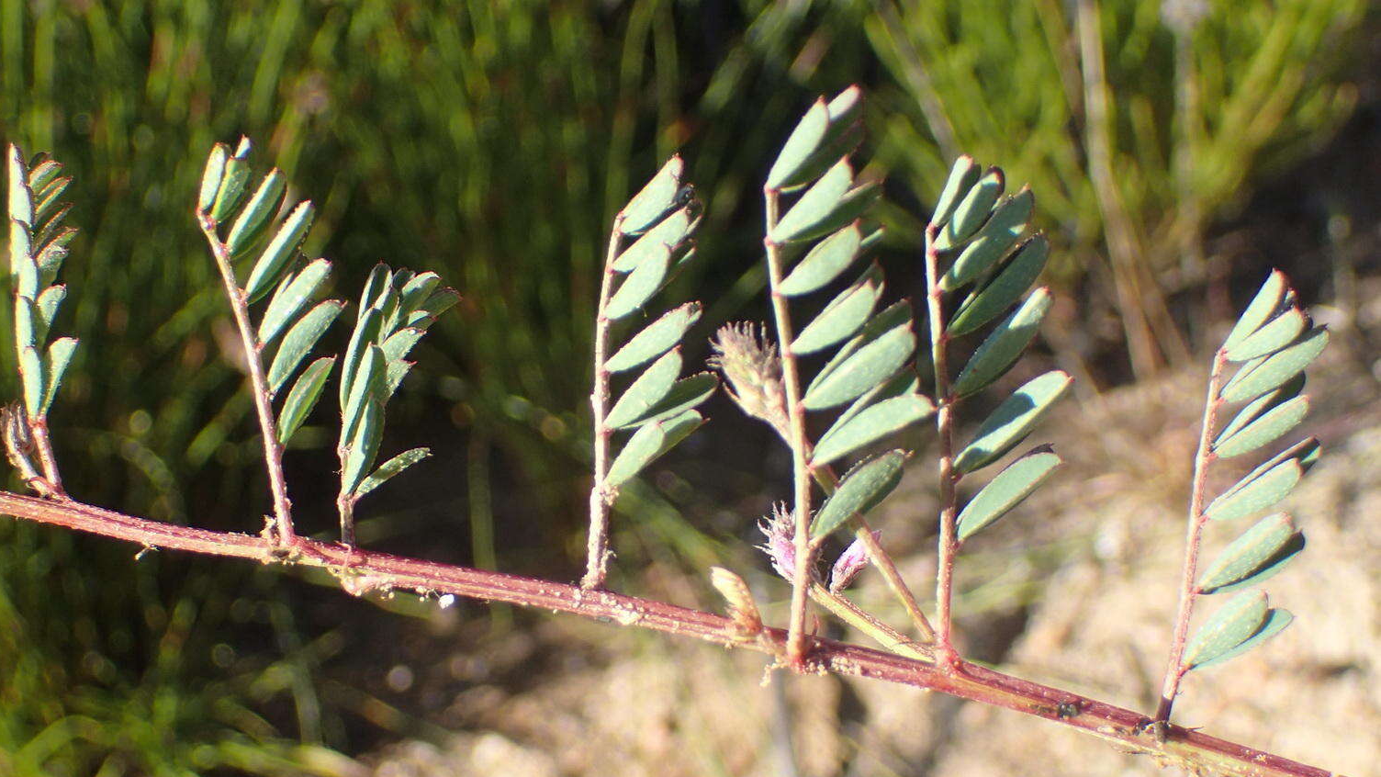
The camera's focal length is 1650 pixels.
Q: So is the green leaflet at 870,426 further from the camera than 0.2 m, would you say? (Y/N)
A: N
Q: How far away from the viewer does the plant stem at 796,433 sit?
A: Approx. 0.111 m
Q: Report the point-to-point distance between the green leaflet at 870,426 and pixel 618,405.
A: Approx. 0.020 m
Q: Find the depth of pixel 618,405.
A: Approx. 0.123 m
